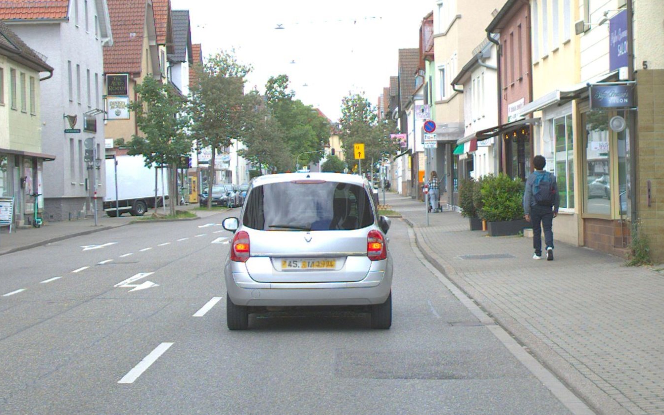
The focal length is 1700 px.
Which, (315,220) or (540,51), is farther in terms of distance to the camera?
(540,51)

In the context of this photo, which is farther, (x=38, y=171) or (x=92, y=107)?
(x=92, y=107)

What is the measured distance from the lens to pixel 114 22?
77.3 metres

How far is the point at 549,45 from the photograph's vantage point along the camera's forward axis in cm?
3871

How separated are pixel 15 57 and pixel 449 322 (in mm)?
38495

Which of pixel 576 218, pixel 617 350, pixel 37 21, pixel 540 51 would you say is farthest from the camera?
pixel 37 21

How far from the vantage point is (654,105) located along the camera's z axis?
25.8 m

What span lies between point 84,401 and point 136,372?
1750mm

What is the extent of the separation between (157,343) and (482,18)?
5346 centimetres

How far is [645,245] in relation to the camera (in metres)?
28.3

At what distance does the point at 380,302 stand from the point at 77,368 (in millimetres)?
3214

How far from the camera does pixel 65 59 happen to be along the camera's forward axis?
6708 cm

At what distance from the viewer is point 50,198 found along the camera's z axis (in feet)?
193

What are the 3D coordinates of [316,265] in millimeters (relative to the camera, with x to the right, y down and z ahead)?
(-148, 548, 15978)

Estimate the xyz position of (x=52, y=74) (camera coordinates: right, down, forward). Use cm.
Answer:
(-1028, -485, 6246)

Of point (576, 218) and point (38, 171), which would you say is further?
point (38, 171)

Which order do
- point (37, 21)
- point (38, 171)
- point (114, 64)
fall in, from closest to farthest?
point (38, 171)
point (37, 21)
point (114, 64)

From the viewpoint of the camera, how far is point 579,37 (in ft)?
110

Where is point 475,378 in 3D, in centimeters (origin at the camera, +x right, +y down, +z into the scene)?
(115, 135, 1351)

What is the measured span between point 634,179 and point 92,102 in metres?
44.8

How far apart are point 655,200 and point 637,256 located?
173 centimetres

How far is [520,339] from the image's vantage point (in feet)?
53.9

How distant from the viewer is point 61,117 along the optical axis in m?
67.1
